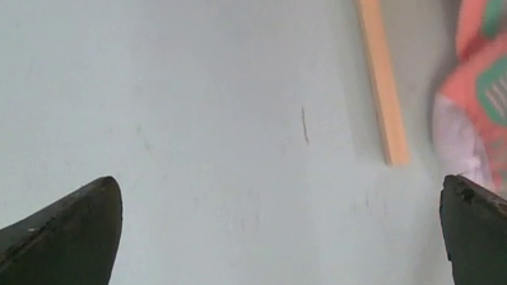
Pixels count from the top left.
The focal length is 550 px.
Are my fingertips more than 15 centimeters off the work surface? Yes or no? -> Yes
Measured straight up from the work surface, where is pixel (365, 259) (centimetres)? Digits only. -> 0.0
